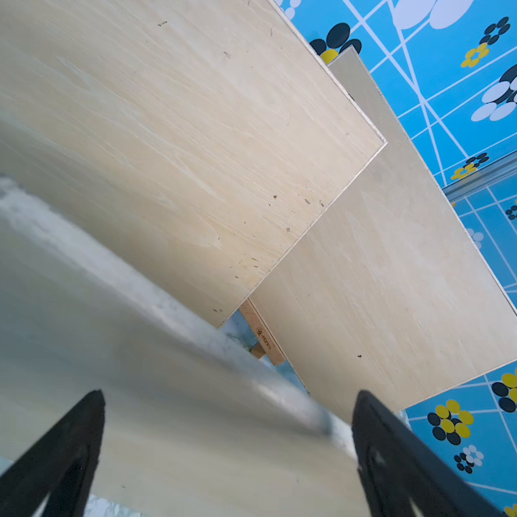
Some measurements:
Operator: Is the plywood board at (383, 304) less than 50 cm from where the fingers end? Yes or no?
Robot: Yes.
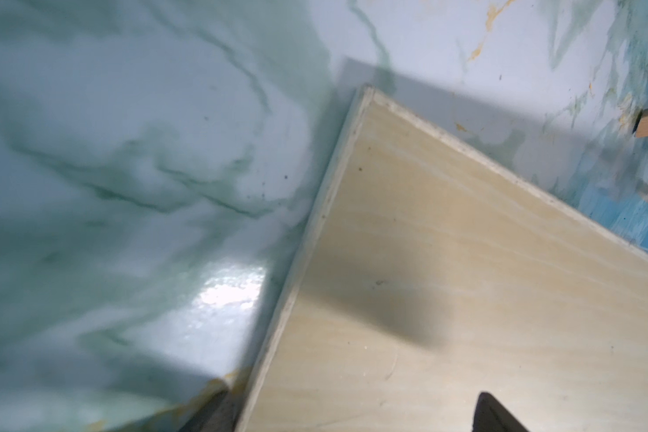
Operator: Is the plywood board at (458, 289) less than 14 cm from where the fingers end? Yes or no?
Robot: Yes.
